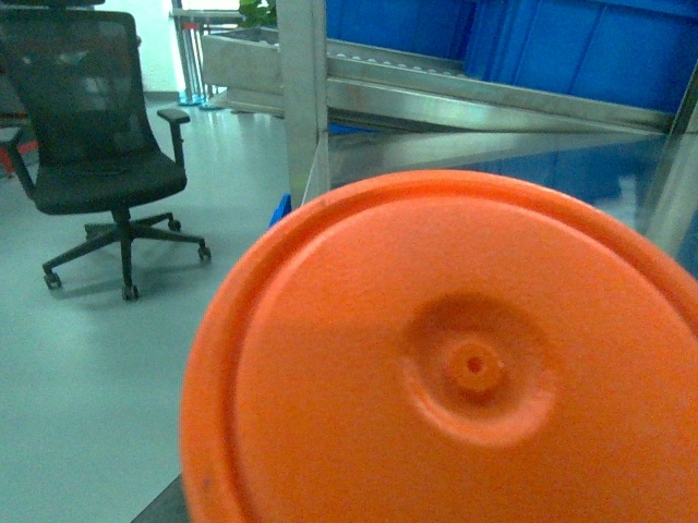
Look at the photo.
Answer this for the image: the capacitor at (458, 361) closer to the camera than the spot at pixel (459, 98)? yes
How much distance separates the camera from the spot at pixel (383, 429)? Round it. About 3in from the camera.
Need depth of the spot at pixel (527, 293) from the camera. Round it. Maybe 3in.
